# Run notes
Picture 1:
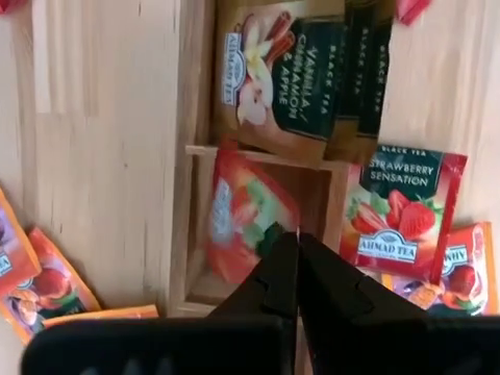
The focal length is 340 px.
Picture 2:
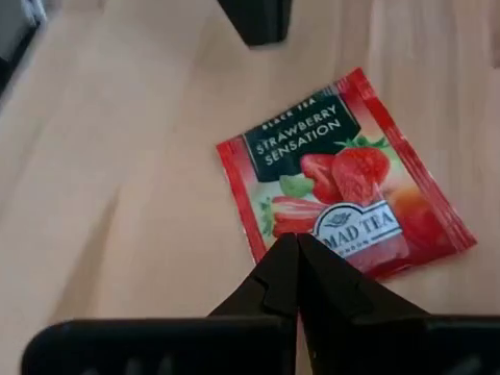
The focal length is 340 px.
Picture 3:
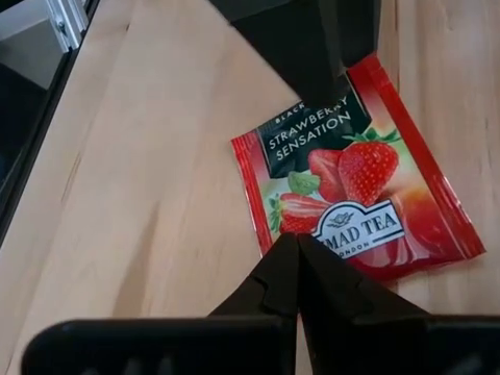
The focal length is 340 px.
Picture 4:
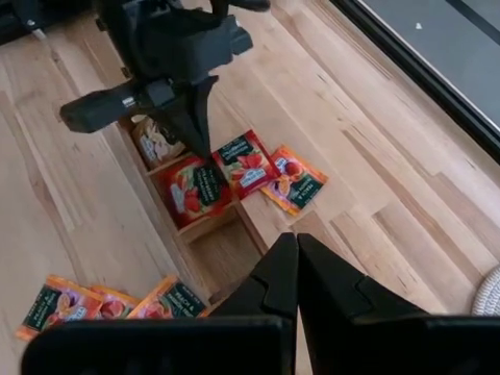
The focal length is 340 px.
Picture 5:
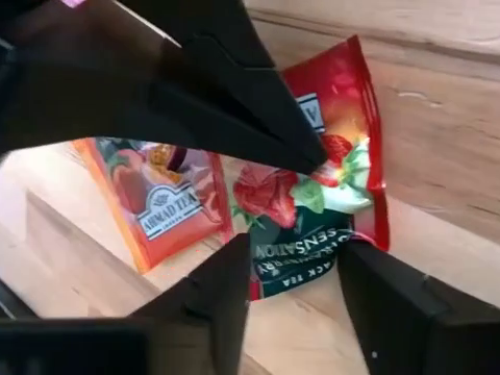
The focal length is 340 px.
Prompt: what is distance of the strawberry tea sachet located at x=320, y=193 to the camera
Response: 10.0cm

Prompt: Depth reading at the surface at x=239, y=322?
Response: 8.1cm

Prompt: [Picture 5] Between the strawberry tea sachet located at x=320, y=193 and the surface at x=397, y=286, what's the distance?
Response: 3.9cm

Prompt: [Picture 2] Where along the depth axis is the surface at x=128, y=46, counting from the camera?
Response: 20.1cm

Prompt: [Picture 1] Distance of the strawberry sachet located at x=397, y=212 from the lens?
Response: 18.9cm

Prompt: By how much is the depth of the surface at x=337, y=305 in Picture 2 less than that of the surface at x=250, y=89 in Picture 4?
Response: 41.5cm

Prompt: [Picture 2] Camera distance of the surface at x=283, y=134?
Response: 13.6cm

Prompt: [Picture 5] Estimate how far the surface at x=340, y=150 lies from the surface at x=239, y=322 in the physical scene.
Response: 5.4cm

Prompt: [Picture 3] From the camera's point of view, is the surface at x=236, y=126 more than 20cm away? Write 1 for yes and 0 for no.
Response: 0

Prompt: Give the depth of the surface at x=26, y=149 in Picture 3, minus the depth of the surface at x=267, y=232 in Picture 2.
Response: 8.5cm

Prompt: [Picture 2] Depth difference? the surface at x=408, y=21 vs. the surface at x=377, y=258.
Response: 3.3cm

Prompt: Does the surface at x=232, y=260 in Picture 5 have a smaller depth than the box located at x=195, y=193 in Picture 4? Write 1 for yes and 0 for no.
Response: 1

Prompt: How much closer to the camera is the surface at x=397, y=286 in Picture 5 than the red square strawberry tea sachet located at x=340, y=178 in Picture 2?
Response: 5.3cm

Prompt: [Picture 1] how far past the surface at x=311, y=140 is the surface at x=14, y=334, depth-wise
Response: 10.3cm

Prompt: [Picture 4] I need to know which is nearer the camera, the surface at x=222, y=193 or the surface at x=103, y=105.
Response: the surface at x=103, y=105

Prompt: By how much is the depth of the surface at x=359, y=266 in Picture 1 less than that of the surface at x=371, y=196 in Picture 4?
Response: 20.9cm

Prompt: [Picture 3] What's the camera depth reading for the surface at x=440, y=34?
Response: 10.5cm

